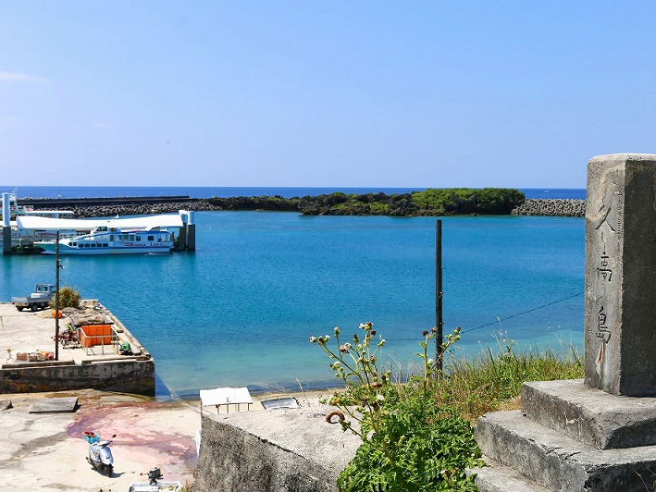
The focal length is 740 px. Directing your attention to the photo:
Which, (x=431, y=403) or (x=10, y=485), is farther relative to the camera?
(x=10, y=485)

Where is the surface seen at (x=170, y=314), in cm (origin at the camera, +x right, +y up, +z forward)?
(-858, -376, 4039)

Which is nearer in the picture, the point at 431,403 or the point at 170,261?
the point at 431,403

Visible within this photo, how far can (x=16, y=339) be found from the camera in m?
27.4

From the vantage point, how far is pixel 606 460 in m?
4.86

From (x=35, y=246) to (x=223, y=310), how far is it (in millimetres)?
39993

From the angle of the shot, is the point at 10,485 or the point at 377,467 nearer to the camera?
the point at 377,467

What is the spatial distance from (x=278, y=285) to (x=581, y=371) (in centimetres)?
4476

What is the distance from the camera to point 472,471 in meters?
5.40

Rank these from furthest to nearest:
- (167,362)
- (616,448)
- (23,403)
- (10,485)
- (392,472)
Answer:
(167,362)
(23,403)
(10,485)
(616,448)
(392,472)

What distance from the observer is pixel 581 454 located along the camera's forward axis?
4.95m

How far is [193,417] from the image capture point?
20288 millimetres

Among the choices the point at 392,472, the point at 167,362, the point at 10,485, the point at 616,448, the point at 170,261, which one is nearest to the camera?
the point at 392,472

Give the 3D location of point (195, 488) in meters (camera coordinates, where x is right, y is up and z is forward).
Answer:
(-1.27, -2.34, 7.13)

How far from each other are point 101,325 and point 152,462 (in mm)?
11953

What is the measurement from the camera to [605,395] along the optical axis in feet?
18.1

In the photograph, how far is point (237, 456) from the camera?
6.45 m

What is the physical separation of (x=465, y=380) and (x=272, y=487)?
8.78ft

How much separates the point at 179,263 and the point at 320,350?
39757 mm

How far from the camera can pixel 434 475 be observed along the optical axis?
384 cm

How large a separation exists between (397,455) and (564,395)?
221cm

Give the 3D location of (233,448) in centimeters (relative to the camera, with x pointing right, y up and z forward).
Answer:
(-83, -177, 649)

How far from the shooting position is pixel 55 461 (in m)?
16.1
